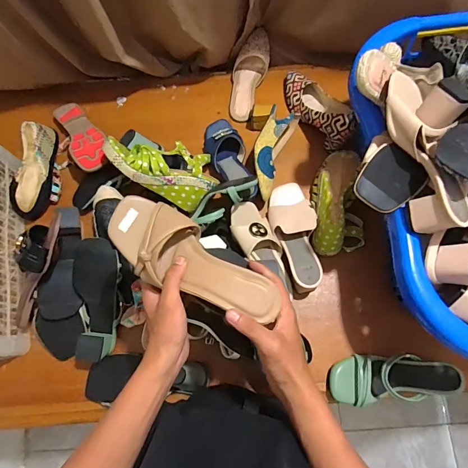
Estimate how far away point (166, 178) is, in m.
0.662
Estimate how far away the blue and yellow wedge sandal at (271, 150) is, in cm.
75.1
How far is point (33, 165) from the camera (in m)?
0.715
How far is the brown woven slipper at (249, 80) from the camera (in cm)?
82.6
